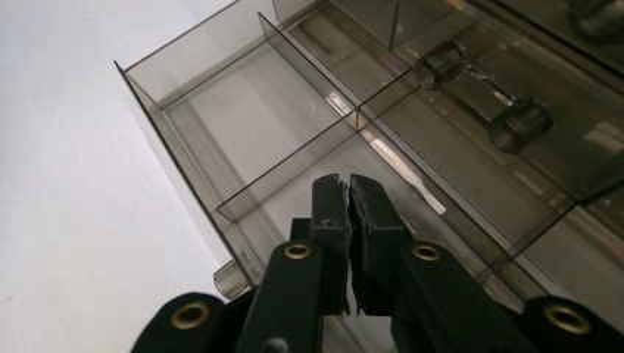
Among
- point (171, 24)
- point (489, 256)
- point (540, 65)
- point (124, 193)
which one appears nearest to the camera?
point (540, 65)

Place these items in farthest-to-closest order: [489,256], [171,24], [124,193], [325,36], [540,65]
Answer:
1. [171,24]
2. [325,36]
3. [124,193]
4. [489,256]
5. [540,65]

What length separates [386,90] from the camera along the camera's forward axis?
5.19 inches

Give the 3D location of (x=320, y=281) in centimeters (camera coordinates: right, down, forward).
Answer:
(0.2, 2.0, 5.9)

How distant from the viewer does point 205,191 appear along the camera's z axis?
0.14 m

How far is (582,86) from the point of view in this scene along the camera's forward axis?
64 mm

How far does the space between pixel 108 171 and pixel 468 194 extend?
15.7 cm

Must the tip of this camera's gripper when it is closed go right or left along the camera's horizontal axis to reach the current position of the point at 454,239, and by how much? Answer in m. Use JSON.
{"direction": "right", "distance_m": 0.043}

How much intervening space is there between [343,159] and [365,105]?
0.02 m

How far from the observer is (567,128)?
72 mm

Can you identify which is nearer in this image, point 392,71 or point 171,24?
point 392,71

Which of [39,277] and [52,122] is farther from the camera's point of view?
[52,122]

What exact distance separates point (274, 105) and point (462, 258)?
102 millimetres

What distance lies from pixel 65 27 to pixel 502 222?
25.9 centimetres

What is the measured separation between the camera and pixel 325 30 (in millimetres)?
164

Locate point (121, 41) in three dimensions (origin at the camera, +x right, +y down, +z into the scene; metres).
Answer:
(-0.110, -0.078, 0.184)

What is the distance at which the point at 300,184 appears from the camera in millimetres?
132

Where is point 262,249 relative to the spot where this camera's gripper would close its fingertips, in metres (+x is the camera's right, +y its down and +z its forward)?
(-0.028, 0.021, 0.010)

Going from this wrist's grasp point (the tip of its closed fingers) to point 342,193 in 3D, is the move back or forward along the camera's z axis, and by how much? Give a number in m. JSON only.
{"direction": "back", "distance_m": 0.021}

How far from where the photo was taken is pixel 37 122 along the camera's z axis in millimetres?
166

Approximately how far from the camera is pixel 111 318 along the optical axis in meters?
0.12

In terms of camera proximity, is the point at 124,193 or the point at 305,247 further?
the point at 124,193

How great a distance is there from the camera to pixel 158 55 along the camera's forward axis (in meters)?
0.14

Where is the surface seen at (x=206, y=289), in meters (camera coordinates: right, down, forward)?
(-0.039, 0.042, 0.120)

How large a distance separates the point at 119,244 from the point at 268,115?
84 millimetres

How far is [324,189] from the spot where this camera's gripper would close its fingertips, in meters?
0.02
